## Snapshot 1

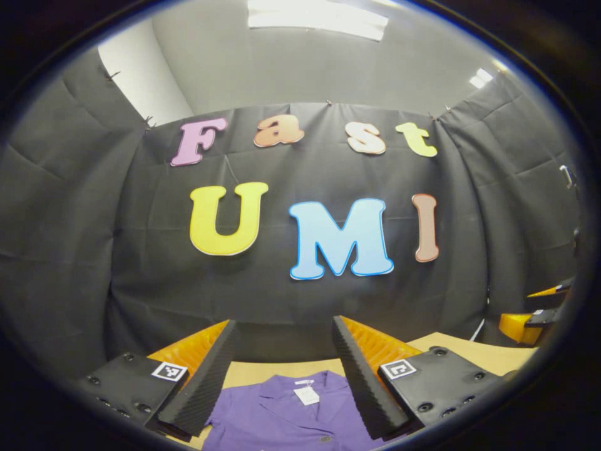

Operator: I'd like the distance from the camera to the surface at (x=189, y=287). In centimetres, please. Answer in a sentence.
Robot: The range from the camera to the surface at (x=189, y=287) is 67.4 cm.
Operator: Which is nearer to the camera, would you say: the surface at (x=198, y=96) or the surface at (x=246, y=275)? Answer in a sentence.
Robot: Of the two, the surface at (x=198, y=96) and the surface at (x=246, y=275), the one nearest the camera is the surface at (x=246, y=275).
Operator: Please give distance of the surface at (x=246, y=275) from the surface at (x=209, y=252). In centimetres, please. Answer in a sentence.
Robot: In the real scene, the surface at (x=246, y=275) and the surface at (x=209, y=252) are separated by 18.7 cm, point to point.
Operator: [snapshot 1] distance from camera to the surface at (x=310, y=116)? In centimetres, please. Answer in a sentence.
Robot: Looking through the camera, the surface at (x=310, y=116) is about 108.3 cm away.
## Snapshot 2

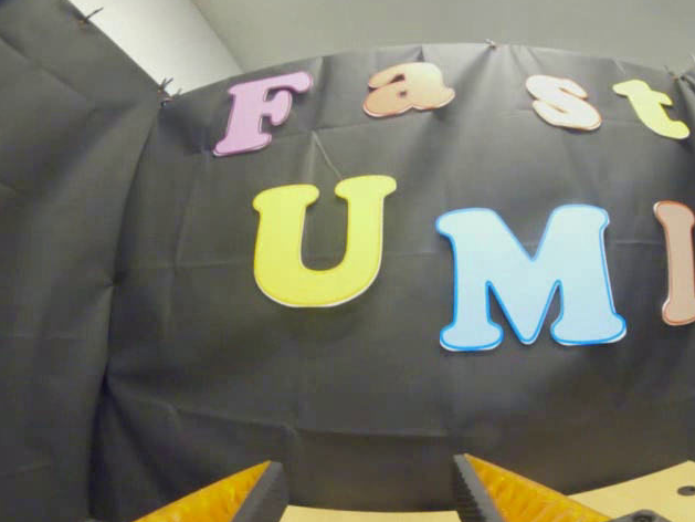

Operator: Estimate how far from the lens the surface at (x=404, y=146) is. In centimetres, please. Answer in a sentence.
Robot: The z-distance from the camera to the surface at (x=404, y=146) is 89.5 cm.
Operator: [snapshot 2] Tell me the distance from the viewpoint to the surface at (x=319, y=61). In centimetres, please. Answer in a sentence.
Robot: Looking through the camera, the surface at (x=319, y=61) is about 121.9 cm away.
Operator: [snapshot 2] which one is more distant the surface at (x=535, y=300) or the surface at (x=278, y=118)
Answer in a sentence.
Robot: Of the surface at (x=535, y=300) and the surface at (x=278, y=118), the more remote from the camera is the surface at (x=278, y=118).
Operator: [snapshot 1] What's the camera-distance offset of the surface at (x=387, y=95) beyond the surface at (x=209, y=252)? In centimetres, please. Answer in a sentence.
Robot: The depth of the surface at (x=387, y=95) exceeds that of the surface at (x=209, y=252) by 129.0 cm.
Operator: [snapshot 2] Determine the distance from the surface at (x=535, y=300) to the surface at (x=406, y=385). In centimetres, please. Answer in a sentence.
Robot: The surface at (x=535, y=300) and the surface at (x=406, y=385) sit about 31.6 cm from each other.
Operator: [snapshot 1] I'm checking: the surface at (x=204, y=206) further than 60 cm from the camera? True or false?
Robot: true
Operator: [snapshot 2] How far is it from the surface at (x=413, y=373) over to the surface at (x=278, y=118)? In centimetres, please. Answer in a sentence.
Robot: The surface at (x=413, y=373) and the surface at (x=278, y=118) sit about 98.2 cm from each other.
